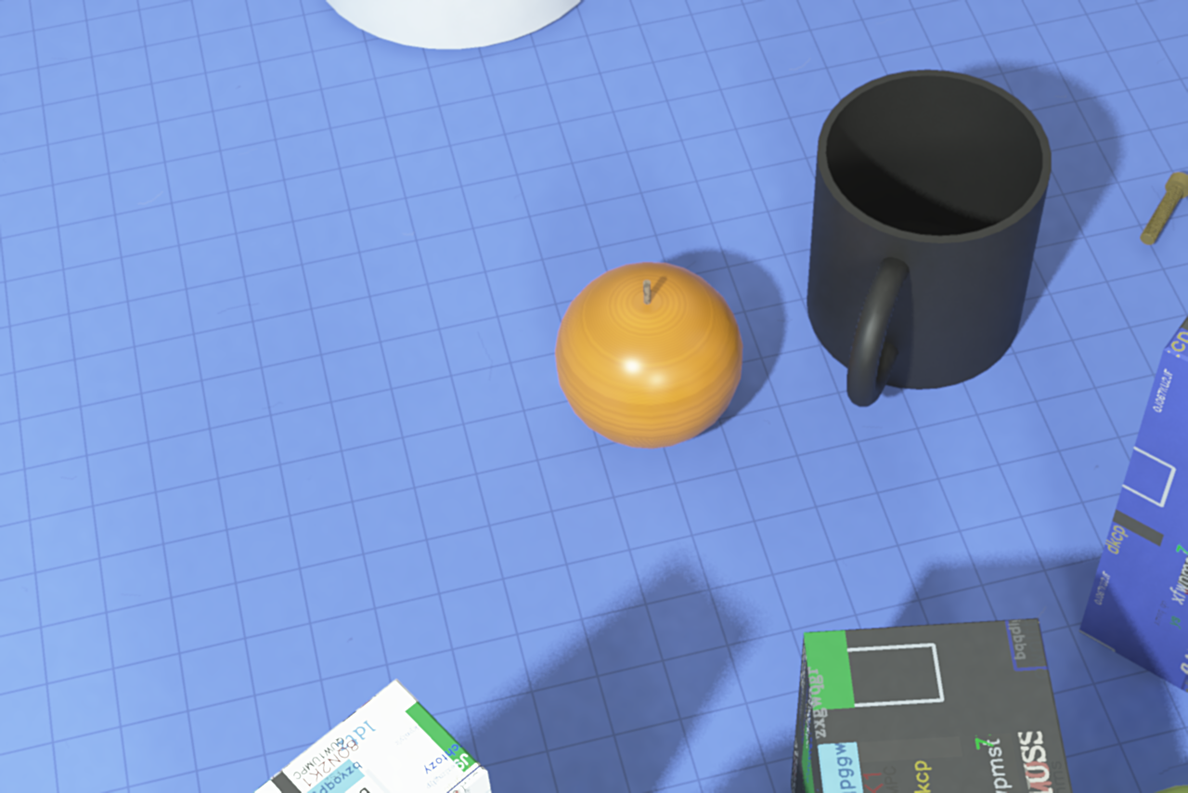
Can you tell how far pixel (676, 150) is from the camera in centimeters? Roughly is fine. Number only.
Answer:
83
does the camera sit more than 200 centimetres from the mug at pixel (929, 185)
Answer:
No
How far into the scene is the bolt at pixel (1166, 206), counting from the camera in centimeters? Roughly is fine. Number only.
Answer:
80
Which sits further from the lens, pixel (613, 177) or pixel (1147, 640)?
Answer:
pixel (613, 177)
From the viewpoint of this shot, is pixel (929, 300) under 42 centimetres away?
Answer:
No
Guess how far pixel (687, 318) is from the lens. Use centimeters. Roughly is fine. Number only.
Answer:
71
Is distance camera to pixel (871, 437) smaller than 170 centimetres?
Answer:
Yes
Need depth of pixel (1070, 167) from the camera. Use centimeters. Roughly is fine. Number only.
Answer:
82
